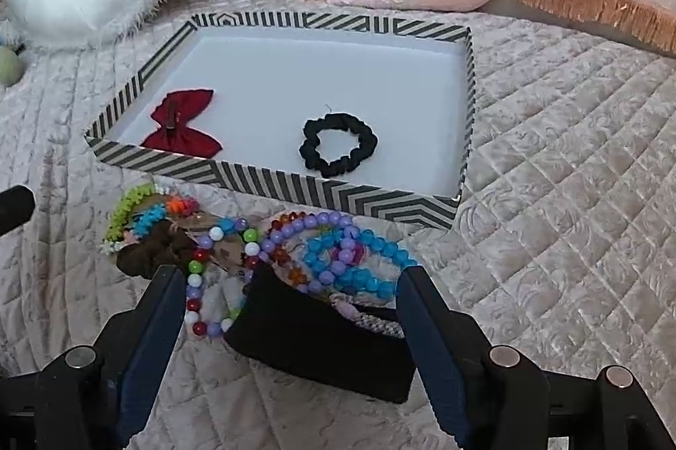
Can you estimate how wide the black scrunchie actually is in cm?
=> 6.3
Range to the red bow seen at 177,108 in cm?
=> 39.5
